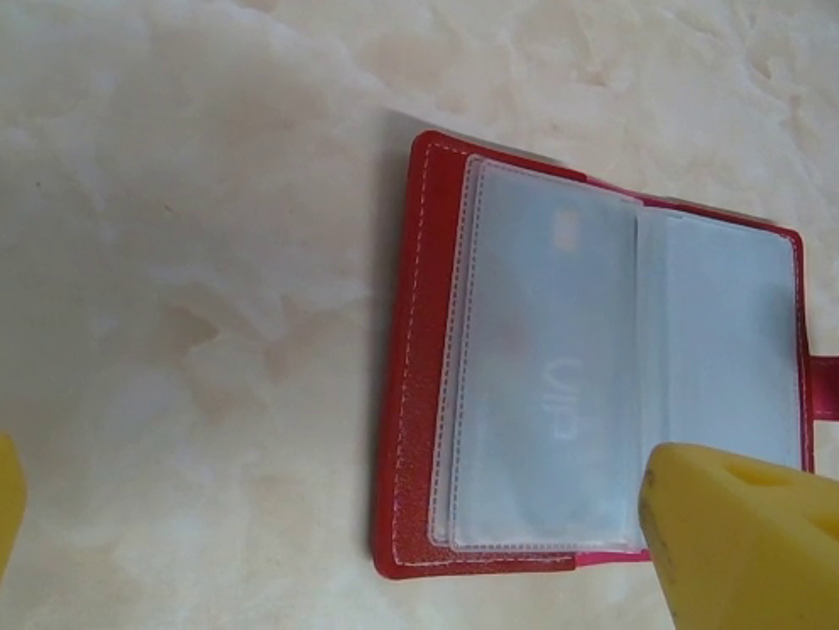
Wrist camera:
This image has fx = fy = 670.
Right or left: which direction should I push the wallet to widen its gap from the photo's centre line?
right
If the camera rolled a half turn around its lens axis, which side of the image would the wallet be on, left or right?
left
